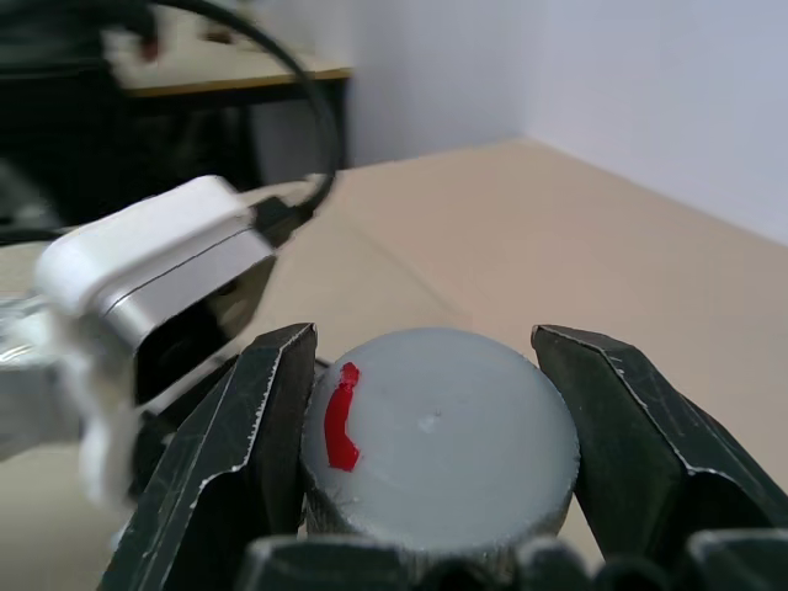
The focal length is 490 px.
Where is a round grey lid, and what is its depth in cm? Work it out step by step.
Location: (438, 446)
Edge pixels: (303, 441), (576, 441)
Span in the image = 576 − 303 = 273 px
Actual span ≈ 4.4 cm
Distance = focal length × actual span ÷ span in the image = 490 × 4.4 ÷ 273 = 7.9 cm
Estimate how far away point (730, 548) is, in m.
0.053
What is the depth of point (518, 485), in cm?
7.2
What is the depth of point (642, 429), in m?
0.063
